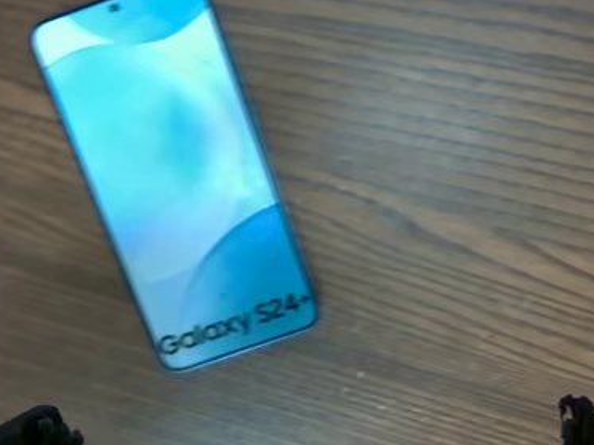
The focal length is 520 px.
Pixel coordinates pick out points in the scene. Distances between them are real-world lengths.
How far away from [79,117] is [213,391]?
0.437 ft

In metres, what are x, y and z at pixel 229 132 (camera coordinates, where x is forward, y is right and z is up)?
(0.220, -0.028, 0.037)

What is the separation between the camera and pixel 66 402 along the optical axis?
240 mm

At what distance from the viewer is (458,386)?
0.241 m

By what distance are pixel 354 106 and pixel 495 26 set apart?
0.070 meters

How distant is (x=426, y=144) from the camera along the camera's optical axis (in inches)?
9.07

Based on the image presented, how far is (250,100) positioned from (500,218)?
0.405ft

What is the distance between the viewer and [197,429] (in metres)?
0.242

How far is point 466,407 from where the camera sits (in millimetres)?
242

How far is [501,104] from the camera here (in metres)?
0.229

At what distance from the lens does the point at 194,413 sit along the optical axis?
0.792 ft

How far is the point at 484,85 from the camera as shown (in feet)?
0.749

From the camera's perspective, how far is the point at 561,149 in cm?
23.1

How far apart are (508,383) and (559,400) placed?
0.028 m

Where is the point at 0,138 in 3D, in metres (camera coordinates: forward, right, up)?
(0.229, -0.126, 0.036)

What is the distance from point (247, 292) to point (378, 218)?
0.219ft

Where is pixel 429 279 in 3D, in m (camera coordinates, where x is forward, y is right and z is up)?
(0.236, 0.061, -0.026)

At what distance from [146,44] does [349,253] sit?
0.122m
